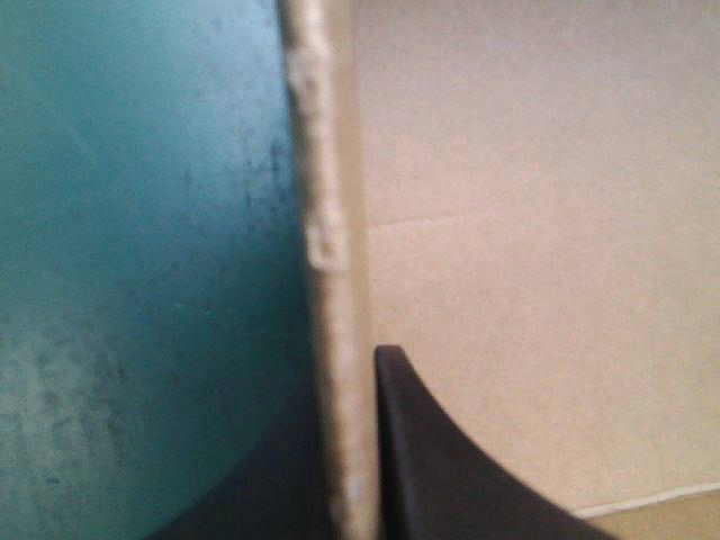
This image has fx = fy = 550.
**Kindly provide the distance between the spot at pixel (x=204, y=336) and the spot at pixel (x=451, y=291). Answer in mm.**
90 millimeters.

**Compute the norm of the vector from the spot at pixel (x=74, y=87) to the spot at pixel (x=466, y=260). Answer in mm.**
148 millimeters.

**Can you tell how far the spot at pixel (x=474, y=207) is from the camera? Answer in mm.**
200 millimeters.

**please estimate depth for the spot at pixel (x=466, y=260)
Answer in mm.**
201 millimeters.

